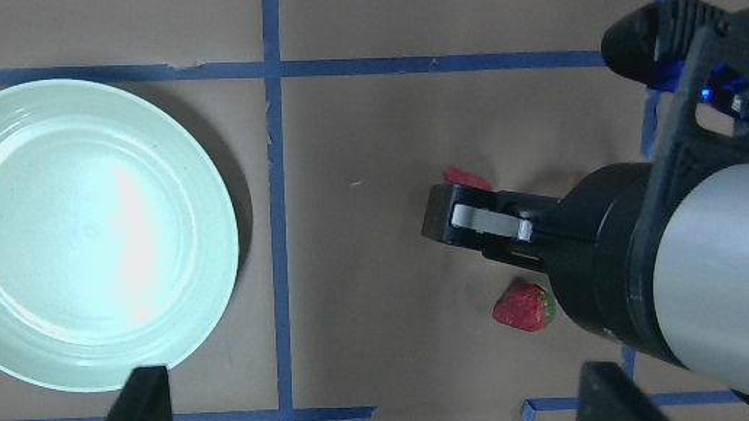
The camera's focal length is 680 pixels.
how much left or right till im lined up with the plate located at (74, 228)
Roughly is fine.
Left: 0.18 metres.
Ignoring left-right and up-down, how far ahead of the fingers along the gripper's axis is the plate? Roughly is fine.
0.27 metres.
